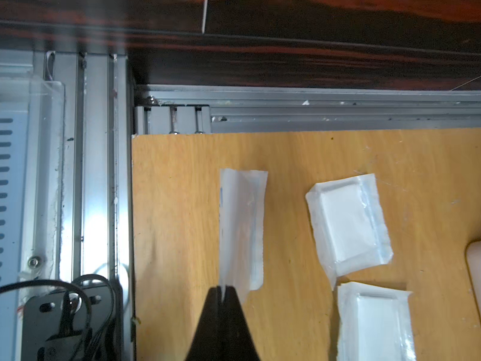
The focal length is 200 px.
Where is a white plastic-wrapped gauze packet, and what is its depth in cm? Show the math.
Pixel: (347, 222)
Edges: (314, 238), (384, 221)
Apparent size = √((384 − 314)² + (238 − 221)²) = 72 px
Real size ≈ 8.7 cm
Distance = focal length × real size / apparent size = 200 × 8.7 / 72 = 24.2 cm
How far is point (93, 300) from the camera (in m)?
0.176
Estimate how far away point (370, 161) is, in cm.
26.4
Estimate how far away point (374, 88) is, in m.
0.328
